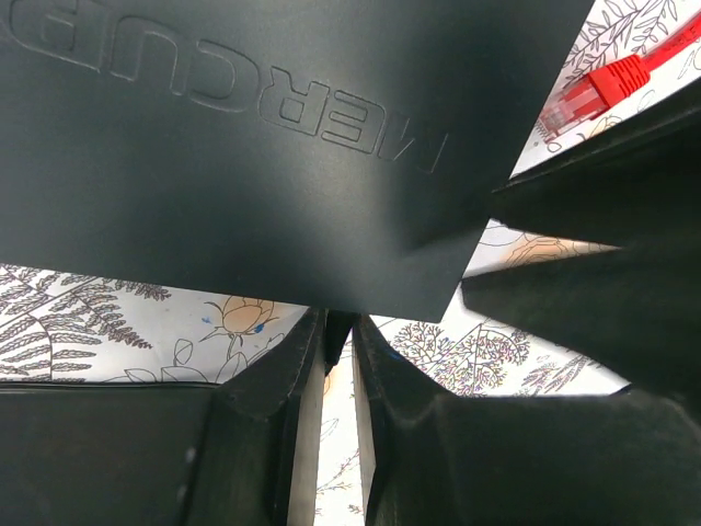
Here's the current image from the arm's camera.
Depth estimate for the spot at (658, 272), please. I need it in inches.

2.4 in

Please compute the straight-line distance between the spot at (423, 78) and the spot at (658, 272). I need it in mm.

63 mm

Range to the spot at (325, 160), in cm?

10.0 cm

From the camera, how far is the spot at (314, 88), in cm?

9.3 cm

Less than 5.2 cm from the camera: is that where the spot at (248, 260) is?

Nope

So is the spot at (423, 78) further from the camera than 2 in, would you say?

Yep

